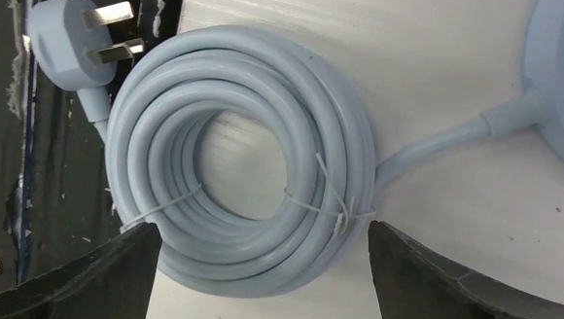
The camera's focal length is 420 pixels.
(1) Distance of pixel (358, 268) from the lens?
Solution: 19.3 cm.
(2) What's the z-distance of pixel (107, 126) from the camera?
Solution: Roughly 18.3 cm.
(3) please estimate depth for pixel (440, 116)
Solution: Roughly 17.0 cm.
(4) Camera-to-pixel (559, 165) range?
Solution: I'd say 16.6 cm.
(5) What's the camera's distance to pixel (414, 276)?
Solution: It's roughly 10.2 cm from the lens.
(6) need distance pixel (107, 126) to pixel (414, 276)
Solution: I'd say 14.3 cm.
(7) Give the depth of pixel (1, 82) relative to the camera.
Solution: Around 20.1 cm.
